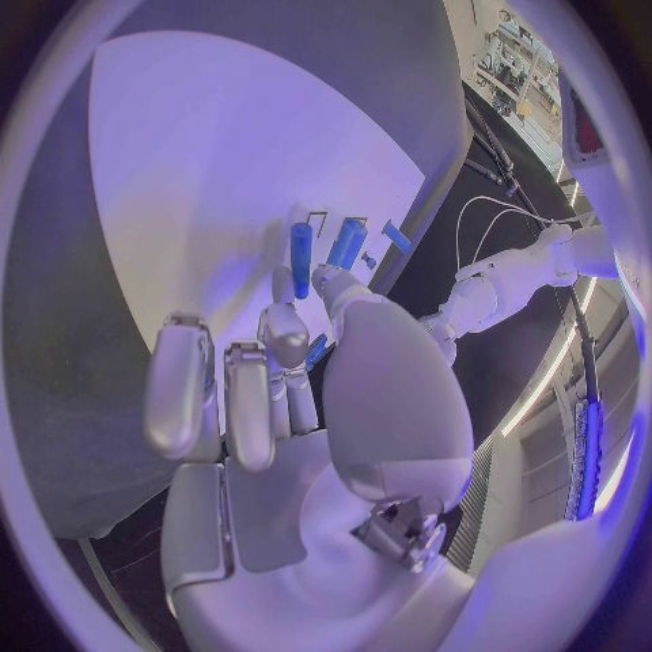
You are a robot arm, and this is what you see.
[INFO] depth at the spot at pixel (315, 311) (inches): 10.0
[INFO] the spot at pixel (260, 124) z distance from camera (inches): 2.5
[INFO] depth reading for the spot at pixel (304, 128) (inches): 3.1
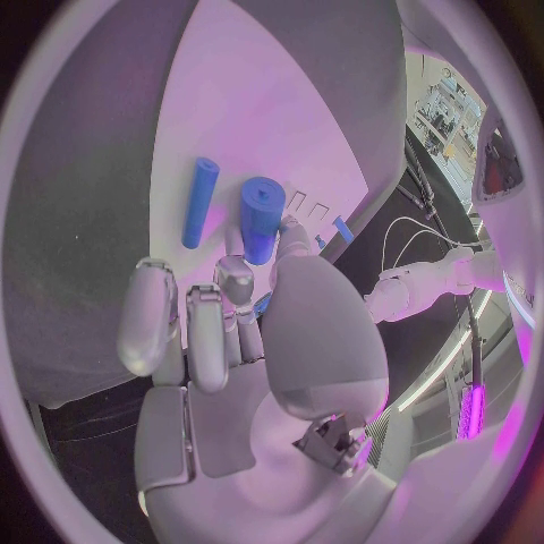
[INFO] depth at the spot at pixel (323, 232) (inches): 10.8
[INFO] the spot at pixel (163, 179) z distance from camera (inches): 2.6
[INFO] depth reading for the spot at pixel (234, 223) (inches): 4.9
